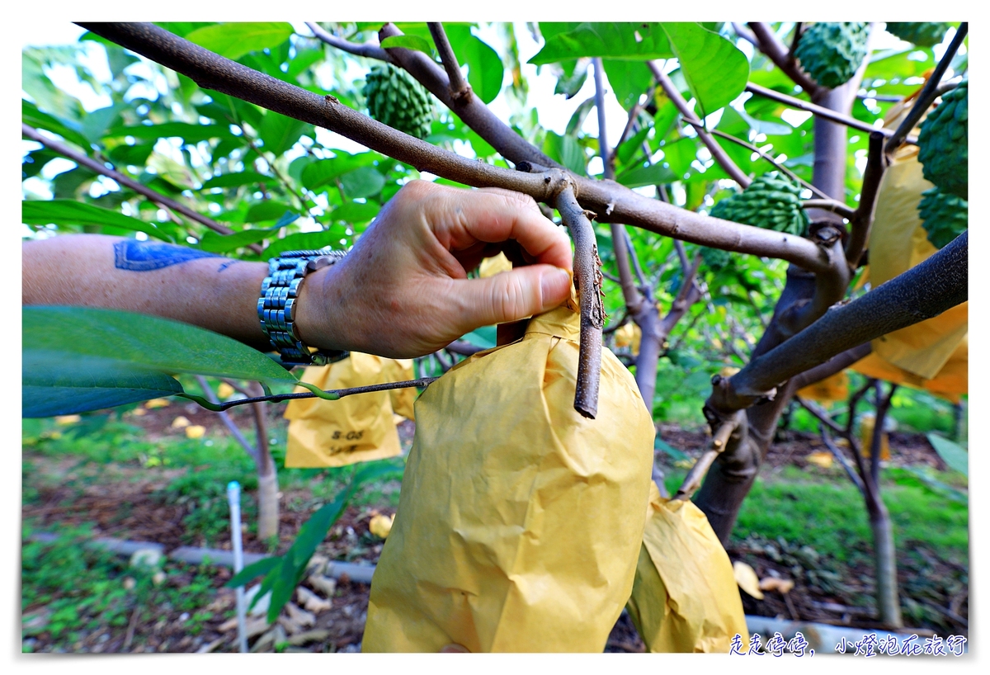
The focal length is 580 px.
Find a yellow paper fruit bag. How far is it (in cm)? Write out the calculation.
Pixel: (516, 505)
Edge pixels: (436, 650), (573, 306)
Apparent size = √((573 - 436)² + (650 - 306)²) = 370 px
Actual size ≈ 29.0 cm
Distance = focal length × actual size / apparent size = 580 × 29.0 / 370 = 45.5 cm
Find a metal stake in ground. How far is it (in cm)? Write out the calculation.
Pixel: (237, 559)
Edge pixels: (233, 480), (244, 653)
Apparent size = √((244 - 233)² + (653 - 480)²) = 173 px
Actual size ≈ 42.3 cm
Distance = focal length × actual size / apparent size = 580 × 42.3 / 173 = 141.8 cm
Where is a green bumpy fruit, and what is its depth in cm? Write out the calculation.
Pixel: (947, 143)
Edge pixels: (945, 191), (952, 89)
Apparent size = √((952 - 945)² + (191 - 89)²) = 102 px
Actual size ≈ 10.9 cm
Distance = focal length × actual size / apparent size = 580 × 10.9 / 102 = 62.0 cm
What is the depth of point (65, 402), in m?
0.461
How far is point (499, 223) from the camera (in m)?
0.490
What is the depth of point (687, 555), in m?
0.619
